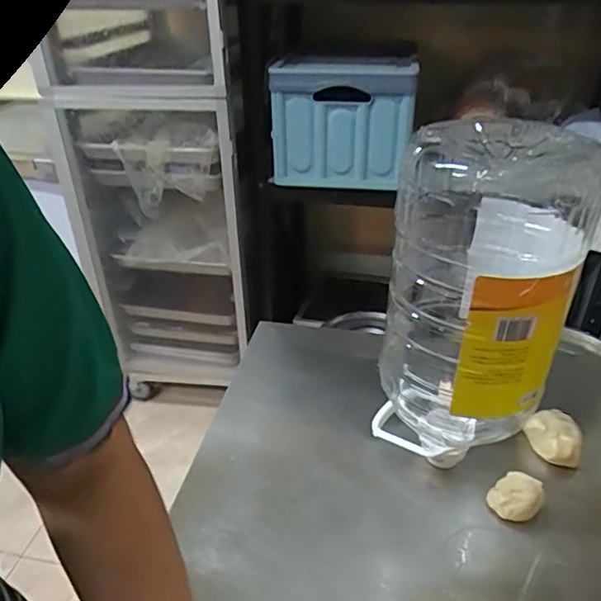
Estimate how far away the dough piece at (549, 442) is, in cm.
59.1
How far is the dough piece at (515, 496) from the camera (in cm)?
53.5
